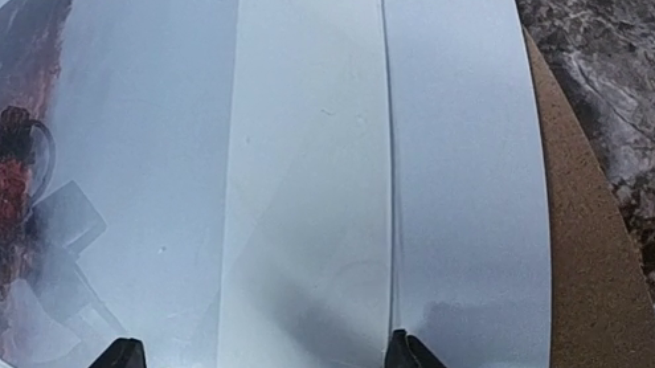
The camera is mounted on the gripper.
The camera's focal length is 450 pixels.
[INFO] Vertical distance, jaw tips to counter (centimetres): 2
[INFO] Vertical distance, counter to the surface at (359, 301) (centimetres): 0
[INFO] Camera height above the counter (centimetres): 11
